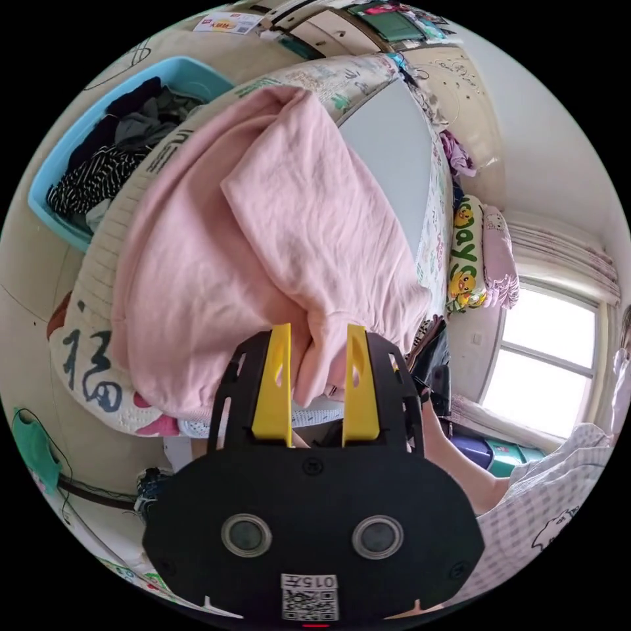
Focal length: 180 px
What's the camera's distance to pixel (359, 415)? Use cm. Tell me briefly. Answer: Seen from the camera, pixel (359, 415) lies at a depth of 6.7 centimeters.
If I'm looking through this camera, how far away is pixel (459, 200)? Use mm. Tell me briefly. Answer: From the lens, pixel (459, 200) is about 1203 millimeters away.
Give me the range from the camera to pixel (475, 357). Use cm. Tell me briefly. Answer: The camera is separated from pixel (475, 357) by 139.5 centimeters.
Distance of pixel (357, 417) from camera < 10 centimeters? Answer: Yes.
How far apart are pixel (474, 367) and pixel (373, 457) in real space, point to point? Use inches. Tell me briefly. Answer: The Euclidean distance from pixel (474, 367) to pixel (373, 457) measures 79.9 inches.
